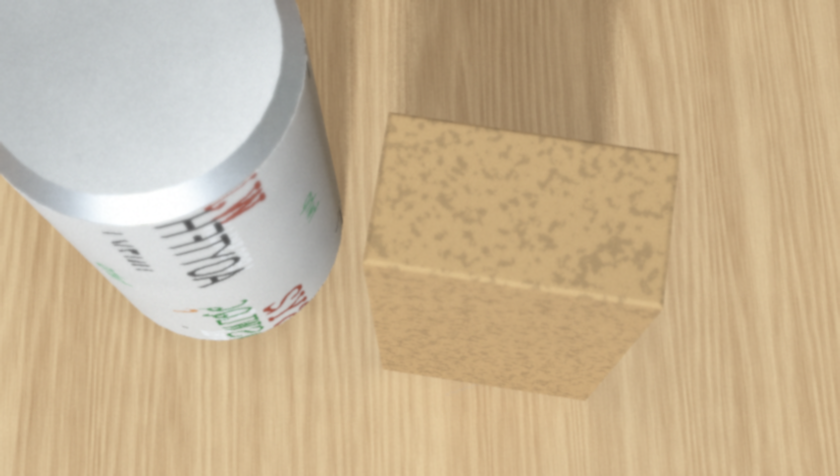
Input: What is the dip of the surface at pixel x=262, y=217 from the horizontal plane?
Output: 90°.
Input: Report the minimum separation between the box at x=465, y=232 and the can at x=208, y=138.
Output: 1.7 centimetres.
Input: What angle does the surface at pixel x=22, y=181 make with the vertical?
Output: 45°.
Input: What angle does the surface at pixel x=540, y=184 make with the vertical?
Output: 90°.
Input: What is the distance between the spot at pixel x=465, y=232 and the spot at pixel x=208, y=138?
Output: 5.0 centimetres.
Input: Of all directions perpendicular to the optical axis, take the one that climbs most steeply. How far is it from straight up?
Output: 75°.
